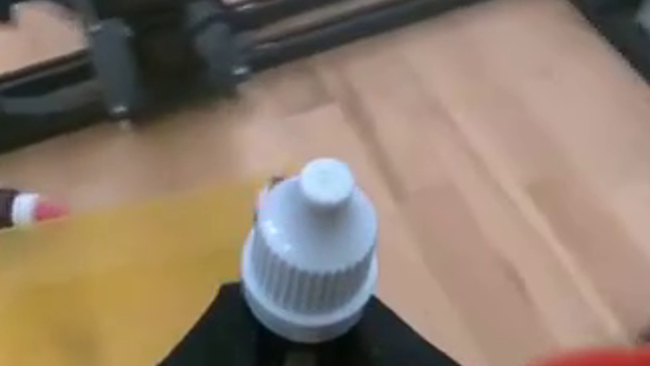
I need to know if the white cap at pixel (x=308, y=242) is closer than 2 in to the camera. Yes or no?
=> No.
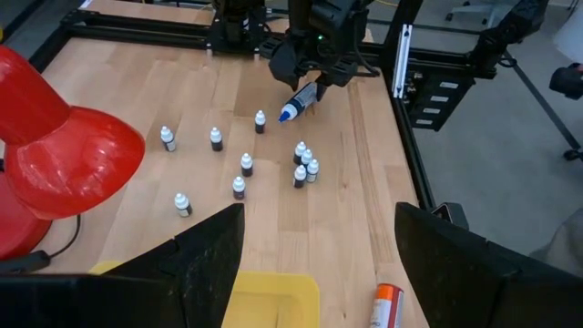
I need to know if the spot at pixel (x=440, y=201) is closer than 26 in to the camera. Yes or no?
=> No.
